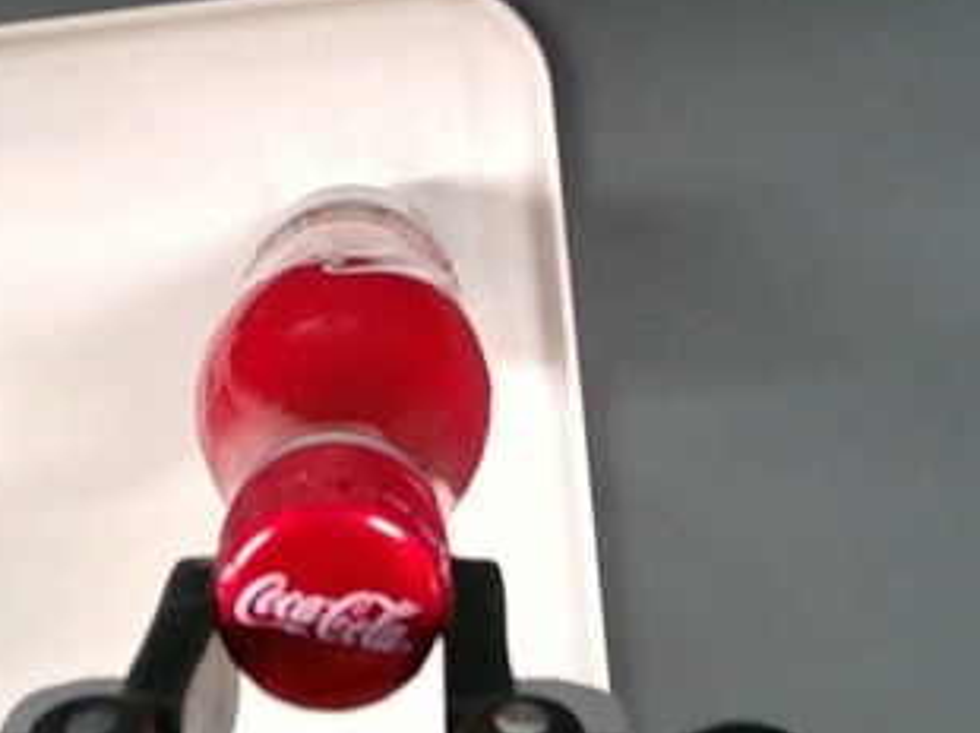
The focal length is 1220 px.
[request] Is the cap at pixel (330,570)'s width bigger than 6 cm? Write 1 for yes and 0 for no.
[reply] 0
